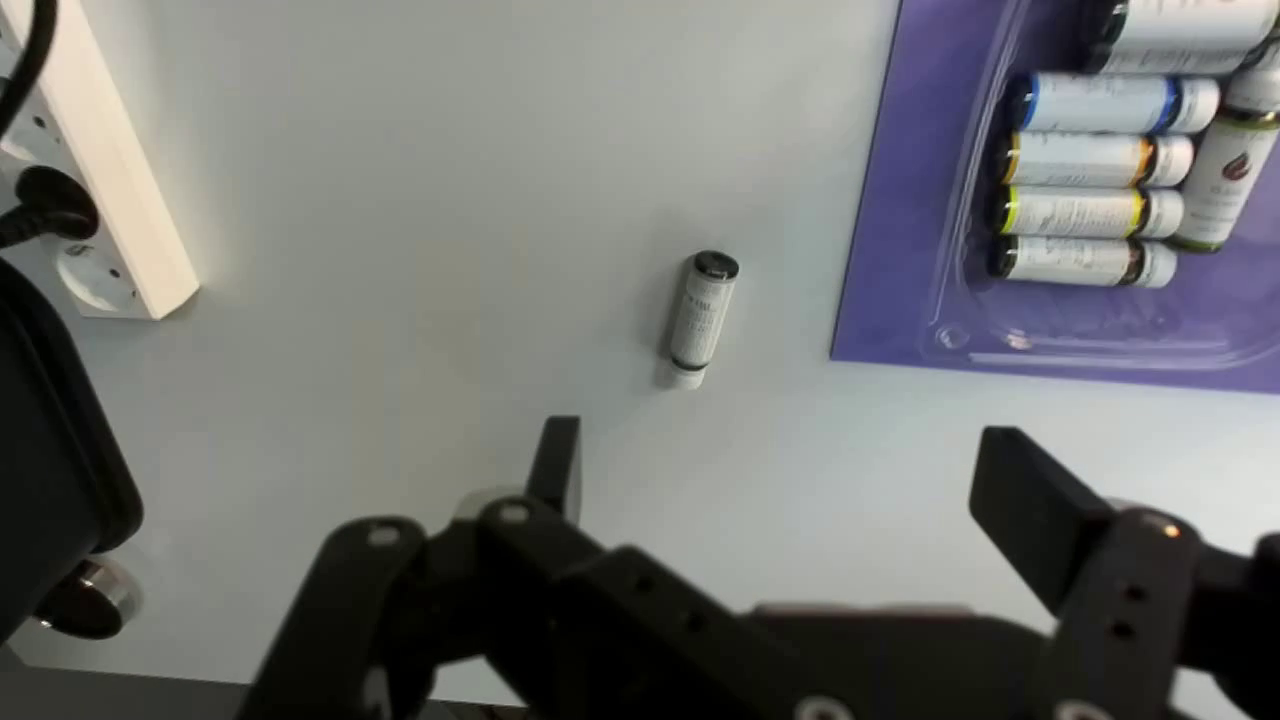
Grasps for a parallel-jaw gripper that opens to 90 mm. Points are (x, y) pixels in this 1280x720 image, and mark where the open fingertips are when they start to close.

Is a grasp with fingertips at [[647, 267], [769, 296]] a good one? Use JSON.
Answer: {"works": true}

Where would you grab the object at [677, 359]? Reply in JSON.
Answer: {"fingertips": [[657, 314], [736, 331]]}

